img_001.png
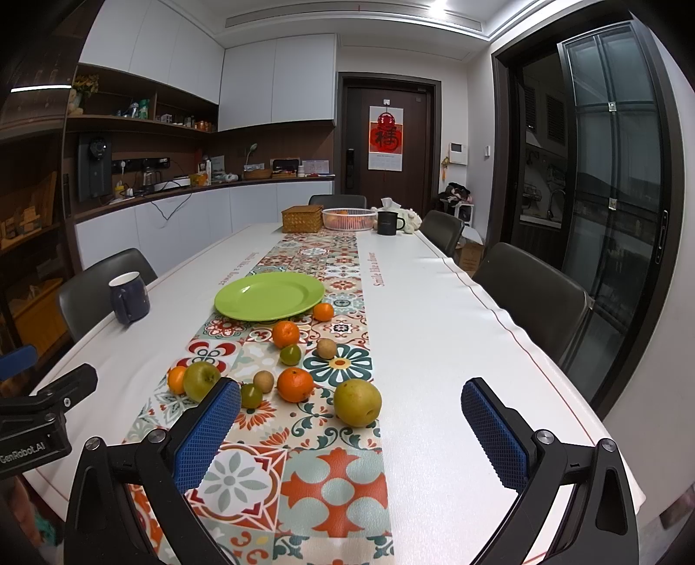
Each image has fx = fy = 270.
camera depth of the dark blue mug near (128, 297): 39.2 cm
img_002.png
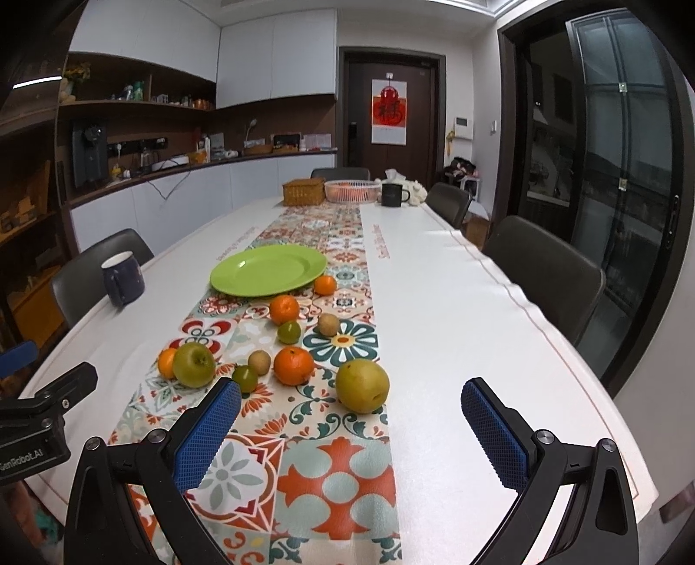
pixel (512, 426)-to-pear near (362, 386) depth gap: 14.8 cm
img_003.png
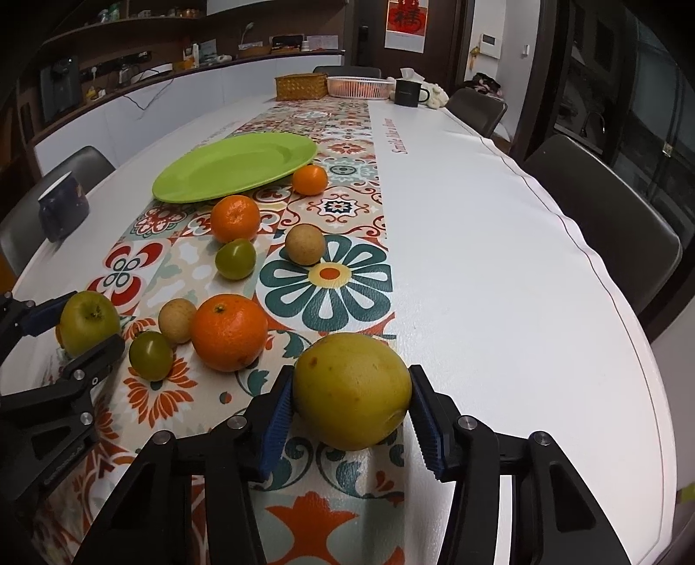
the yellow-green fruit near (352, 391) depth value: 8.5 cm
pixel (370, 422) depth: 8.5 cm
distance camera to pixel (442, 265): 19.7 cm
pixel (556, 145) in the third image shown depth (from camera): 33.3 cm
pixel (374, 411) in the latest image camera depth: 8.5 cm
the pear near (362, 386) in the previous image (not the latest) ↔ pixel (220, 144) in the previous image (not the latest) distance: 266.6 cm
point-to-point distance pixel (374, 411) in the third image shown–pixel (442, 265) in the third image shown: 14.3 cm
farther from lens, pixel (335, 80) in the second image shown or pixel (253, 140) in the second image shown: Pixel (253, 140) in the second image shown
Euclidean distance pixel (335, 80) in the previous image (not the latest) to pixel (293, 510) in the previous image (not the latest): 231.6 cm
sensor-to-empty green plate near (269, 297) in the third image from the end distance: 52.3 cm
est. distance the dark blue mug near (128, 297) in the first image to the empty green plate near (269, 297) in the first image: 30.1 cm
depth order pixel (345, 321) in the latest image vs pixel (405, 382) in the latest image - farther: Pixel (345, 321) in the latest image
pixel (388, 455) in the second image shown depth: 19.6 cm
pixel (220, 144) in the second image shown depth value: 200.6 cm
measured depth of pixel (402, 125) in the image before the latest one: 212.2 cm
